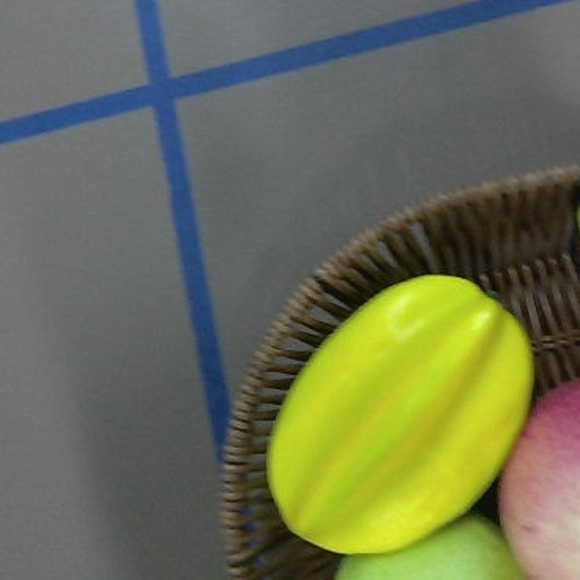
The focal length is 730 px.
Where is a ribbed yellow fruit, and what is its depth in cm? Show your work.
Pixel: (397, 423)
Endpoints: (299, 534), (501, 307)
Size in the image = √((501 - 299)² + (534 - 307)²) = 304 px
True size ≈ 10.3 cm
Depth = focal length × true size / size in the image = 730 × 10.3 / 304 = 24.7 cm
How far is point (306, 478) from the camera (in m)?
0.245
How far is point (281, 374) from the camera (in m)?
0.278
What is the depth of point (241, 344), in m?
0.314
